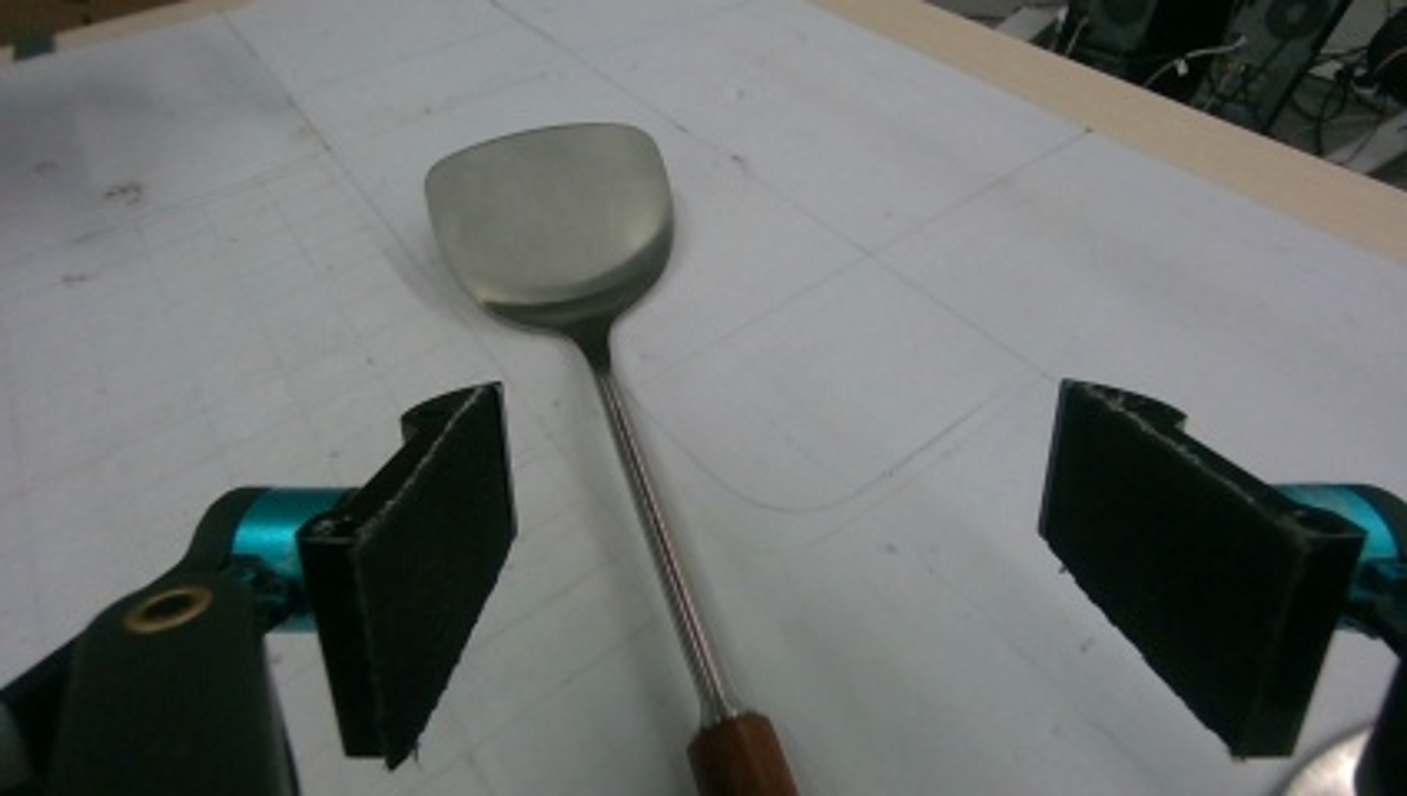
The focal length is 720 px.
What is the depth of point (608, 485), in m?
0.19
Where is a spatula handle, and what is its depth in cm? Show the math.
Location: (735, 751)
Edges: (691, 754), (781, 754)
Size in pixels = 781 - 691 = 90 px
Physical size ≈ 1.7 cm
Distance = focal length * physical size / size in pixels = 720 * 1.7 / 90 = 13.6 cm
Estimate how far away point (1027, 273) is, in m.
0.24
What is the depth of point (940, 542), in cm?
17.8
